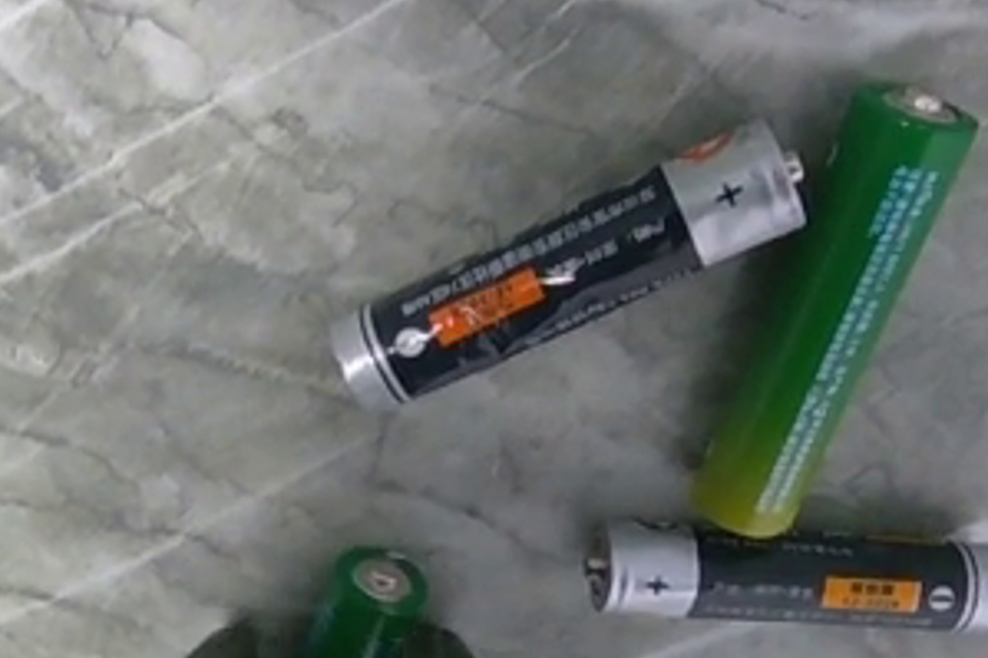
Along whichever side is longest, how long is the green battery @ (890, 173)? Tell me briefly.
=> It's 4.4 cm long.
